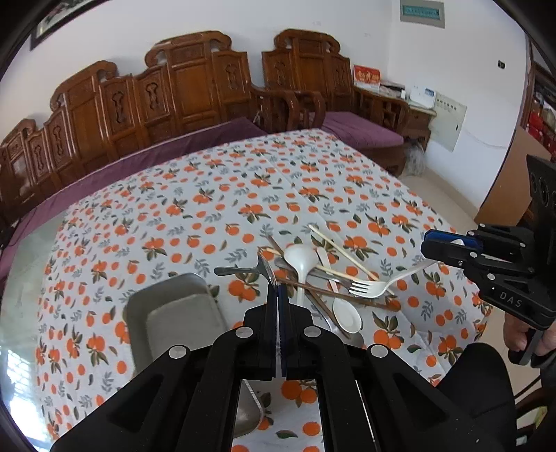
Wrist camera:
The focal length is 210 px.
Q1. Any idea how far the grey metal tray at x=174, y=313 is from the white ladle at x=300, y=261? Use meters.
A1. 0.203 m

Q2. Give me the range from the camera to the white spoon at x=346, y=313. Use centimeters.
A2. 27.4 cm

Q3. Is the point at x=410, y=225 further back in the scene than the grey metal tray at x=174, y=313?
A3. yes

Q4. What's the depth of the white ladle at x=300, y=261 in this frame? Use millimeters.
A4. 313 mm

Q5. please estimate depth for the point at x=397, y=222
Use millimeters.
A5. 403 mm

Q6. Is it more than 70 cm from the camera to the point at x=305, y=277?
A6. no

